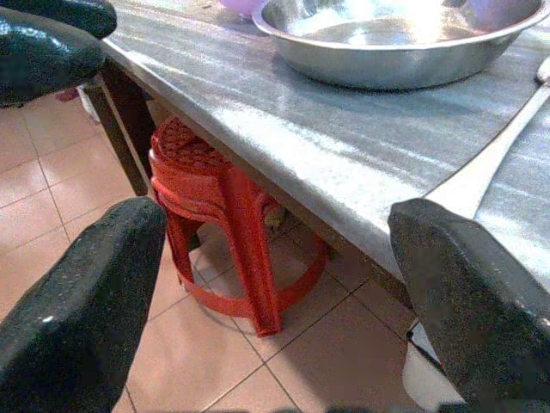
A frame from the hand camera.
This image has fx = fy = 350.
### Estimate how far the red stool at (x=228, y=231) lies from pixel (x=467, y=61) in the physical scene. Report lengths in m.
They're about 0.487 metres apart.

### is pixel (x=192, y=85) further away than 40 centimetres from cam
no

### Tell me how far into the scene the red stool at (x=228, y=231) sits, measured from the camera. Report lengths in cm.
Roughly 60.2 centimetres.

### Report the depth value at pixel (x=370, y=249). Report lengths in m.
Pixel (x=370, y=249) sits about 0.118 metres away.

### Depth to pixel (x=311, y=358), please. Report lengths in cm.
I'd estimate 80.1 centimetres.

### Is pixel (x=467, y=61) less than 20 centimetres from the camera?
yes

